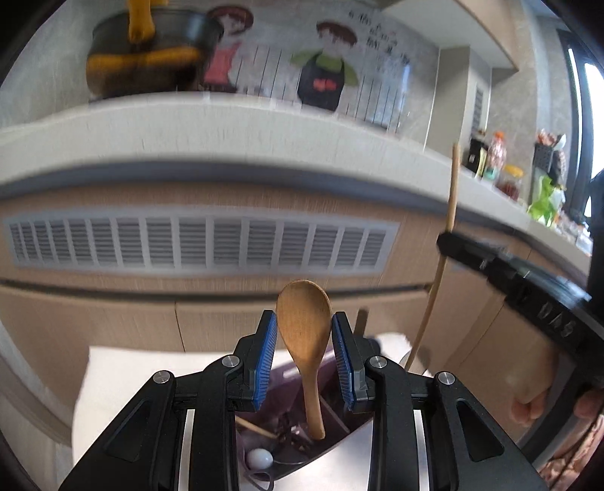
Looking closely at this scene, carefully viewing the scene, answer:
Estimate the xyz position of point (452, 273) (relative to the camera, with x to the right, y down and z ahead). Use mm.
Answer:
(313, 38, 411)

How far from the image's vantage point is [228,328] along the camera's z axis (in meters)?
0.300

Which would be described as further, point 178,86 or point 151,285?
point 178,86

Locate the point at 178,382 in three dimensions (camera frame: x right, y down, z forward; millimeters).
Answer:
(-45, 46, 66)

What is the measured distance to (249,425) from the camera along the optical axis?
6.25 inches

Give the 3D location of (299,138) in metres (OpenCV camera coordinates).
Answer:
(-0.003, -0.104, 0.187)

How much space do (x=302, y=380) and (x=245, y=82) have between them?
2.627 feet

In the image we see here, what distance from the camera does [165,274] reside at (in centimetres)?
23.3

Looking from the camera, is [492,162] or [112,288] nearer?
[112,288]

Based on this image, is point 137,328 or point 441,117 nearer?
point 137,328

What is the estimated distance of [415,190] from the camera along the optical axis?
0.828 feet

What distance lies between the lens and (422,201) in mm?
294

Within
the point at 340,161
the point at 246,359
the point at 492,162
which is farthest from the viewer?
the point at 492,162

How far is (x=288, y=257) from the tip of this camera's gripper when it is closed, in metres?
0.146

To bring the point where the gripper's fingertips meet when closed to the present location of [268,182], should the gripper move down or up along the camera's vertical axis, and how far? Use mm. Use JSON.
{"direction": "up", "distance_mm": 107}

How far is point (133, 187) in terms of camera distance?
0.178m

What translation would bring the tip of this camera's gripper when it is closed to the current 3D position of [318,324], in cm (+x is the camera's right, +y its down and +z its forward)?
(0.8, 0.1, -1.4)

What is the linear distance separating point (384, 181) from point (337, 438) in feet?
0.875

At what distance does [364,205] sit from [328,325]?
19.1 cm

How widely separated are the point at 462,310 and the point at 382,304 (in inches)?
14.00

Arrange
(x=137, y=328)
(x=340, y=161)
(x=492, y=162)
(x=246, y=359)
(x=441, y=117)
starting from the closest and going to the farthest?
1. (x=246, y=359)
2. (x=340, y=161)
3. (x=137, y=328)
4. (x=492, y=162)
5. (x=441, y=117)

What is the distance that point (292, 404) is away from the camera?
22.9 cm

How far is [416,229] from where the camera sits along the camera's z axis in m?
0.316

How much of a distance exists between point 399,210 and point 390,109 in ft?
2.418

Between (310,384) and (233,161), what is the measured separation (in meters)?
0.178

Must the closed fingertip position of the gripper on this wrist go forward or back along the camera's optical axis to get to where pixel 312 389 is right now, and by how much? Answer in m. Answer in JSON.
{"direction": "back", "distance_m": 0.021}

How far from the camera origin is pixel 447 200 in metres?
0.277
